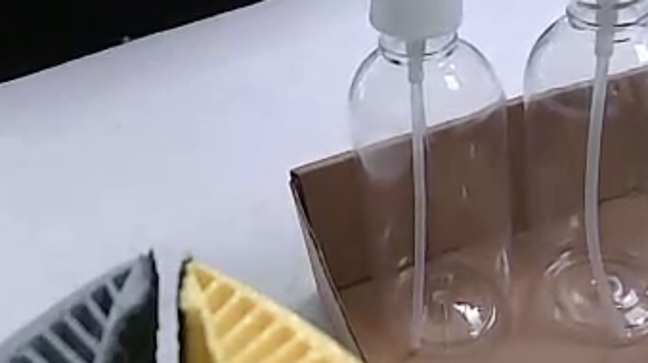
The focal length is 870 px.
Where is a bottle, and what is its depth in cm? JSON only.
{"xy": [463, 279], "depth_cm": 26.4}
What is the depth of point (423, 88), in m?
0.214
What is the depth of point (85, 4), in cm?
61.2
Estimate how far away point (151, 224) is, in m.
0.343
